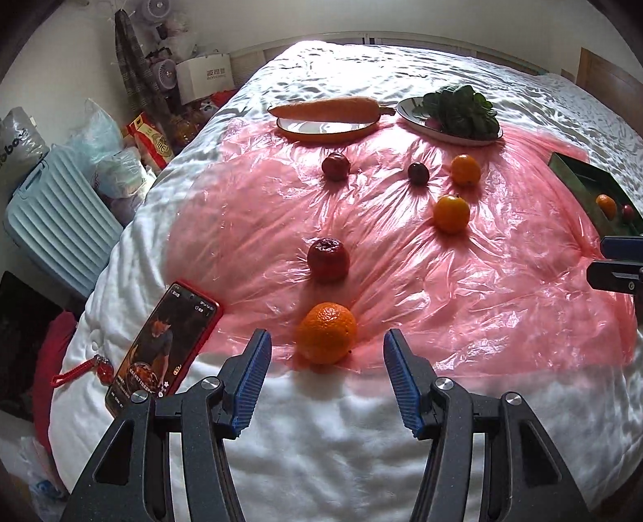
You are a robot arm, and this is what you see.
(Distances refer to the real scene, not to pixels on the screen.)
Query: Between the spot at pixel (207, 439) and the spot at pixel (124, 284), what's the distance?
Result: Looks like 266 mm.
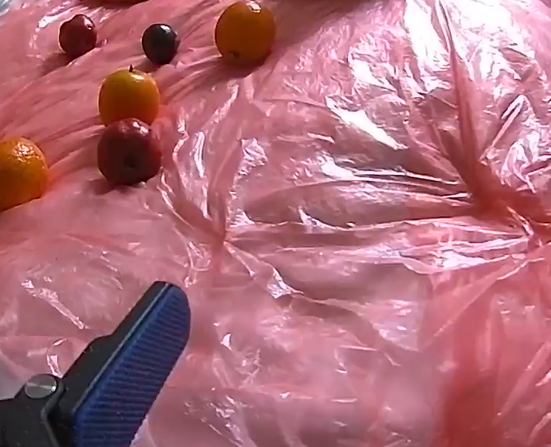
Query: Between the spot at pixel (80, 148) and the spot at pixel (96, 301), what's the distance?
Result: Looks like 124 mm.
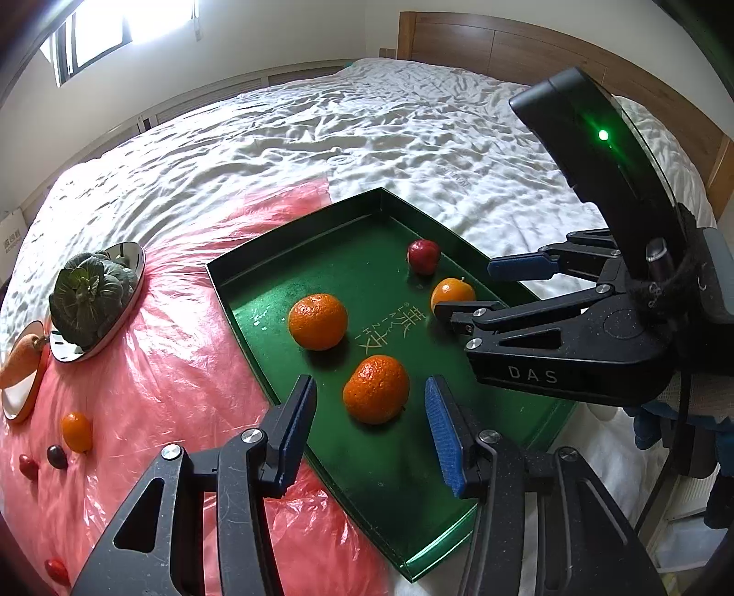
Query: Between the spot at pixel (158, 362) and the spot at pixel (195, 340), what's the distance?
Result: Looks like 40 mm.
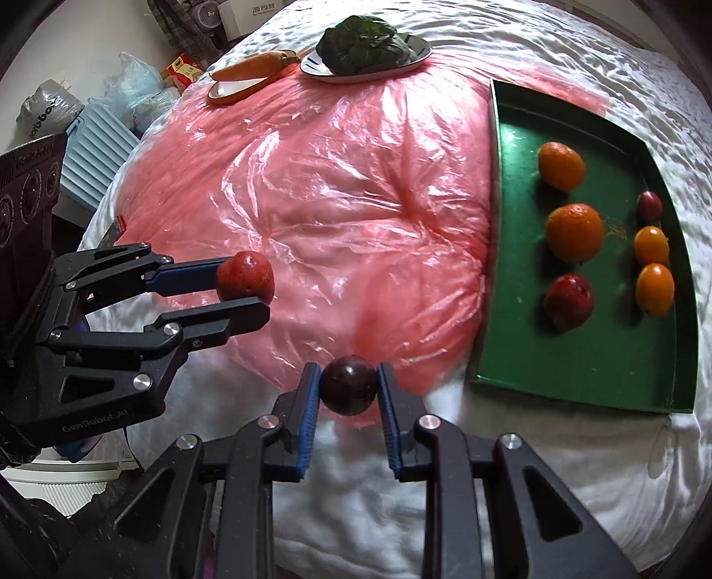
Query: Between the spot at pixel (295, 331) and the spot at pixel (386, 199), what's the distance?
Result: Looks like 117 mm.
